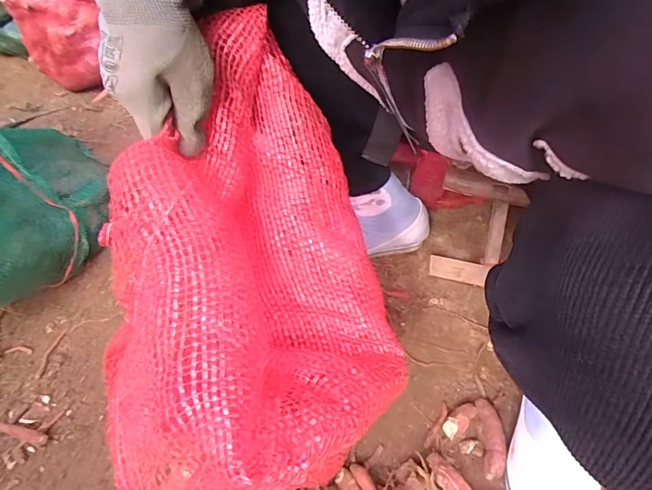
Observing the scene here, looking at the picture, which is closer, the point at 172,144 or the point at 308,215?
the point at 172,144

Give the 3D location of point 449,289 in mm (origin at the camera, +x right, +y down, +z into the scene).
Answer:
(184, 64, 634)

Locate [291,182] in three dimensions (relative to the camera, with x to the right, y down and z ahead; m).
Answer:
(-0.030, -0.054, 0.365)

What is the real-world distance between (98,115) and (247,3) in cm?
85.7

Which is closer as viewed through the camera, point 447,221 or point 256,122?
point 256,122

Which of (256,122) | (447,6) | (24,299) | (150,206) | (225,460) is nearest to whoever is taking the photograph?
(447,6)

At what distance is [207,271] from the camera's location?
0.292 metres

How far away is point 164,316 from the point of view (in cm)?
28.4

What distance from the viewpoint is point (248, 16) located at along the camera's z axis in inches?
13.12

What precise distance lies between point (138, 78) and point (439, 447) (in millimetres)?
479

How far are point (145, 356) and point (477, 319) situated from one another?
44.7cm

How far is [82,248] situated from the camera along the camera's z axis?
694 millimetres

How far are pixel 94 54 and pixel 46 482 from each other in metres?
0.897

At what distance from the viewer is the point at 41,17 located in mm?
906

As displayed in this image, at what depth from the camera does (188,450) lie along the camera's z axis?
0.256 m

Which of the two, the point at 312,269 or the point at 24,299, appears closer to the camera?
the point at 312,269

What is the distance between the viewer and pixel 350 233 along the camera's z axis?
0.383 m

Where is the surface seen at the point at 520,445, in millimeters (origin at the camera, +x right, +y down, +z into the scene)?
(208, 212, 464)

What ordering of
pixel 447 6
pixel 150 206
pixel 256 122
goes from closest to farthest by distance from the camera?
pixel 447 6 < pixel 150 206 < pixel 256 122

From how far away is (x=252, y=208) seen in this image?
0.379m

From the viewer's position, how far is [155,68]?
11.28 inches

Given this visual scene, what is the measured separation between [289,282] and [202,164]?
0.125m

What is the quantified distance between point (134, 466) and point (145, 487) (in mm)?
16
